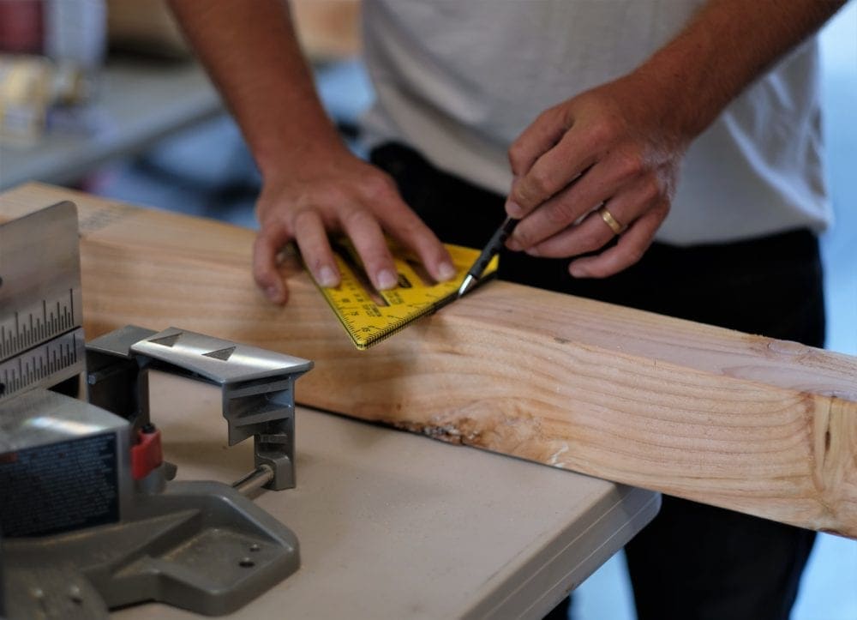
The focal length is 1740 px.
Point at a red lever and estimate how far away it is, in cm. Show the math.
Pixel: (146, 452)
Edges: (140, 479), (152, 425)
Size in the image = sqrt((152 - 140)**2 + (479 - 425)**2) = 55 px
True size ~ 3.7 cm
Depth = focal length * true size / size in the image = 1740 * 3.7 / 55 = 117.1 cm
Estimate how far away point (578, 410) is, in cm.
130.2
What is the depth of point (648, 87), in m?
1.362
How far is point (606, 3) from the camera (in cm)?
149.5
